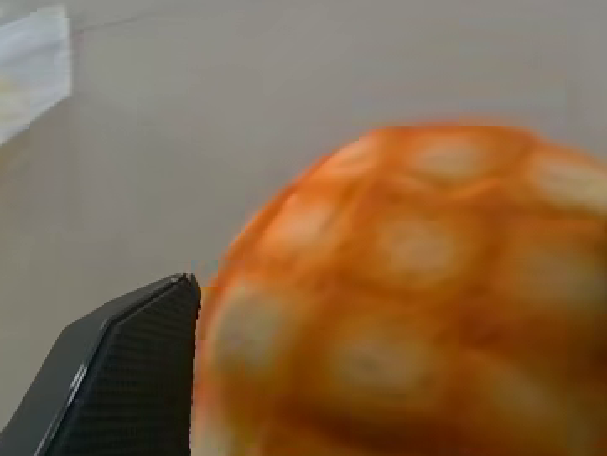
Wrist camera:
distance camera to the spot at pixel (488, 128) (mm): 107
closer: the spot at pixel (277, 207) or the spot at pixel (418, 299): spot at pixel (418, 299)
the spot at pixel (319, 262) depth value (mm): 96
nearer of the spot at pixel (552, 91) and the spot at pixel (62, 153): spot at pixel (552, 91)
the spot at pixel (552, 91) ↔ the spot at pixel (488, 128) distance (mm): 62
